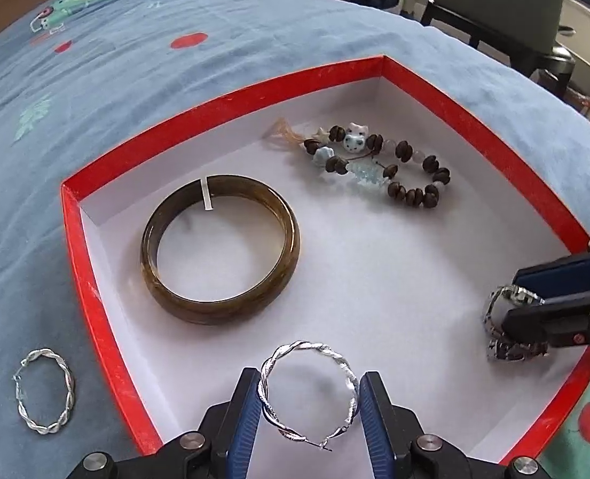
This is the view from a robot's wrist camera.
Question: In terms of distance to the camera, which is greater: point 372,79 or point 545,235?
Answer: I'd go with point 372,79.

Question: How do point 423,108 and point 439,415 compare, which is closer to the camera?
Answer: Going with point 439,415.

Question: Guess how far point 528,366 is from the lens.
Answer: I'd say 4.5 inches.

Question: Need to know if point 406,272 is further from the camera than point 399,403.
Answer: yes

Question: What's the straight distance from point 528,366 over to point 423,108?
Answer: About 6.1 inches apart.

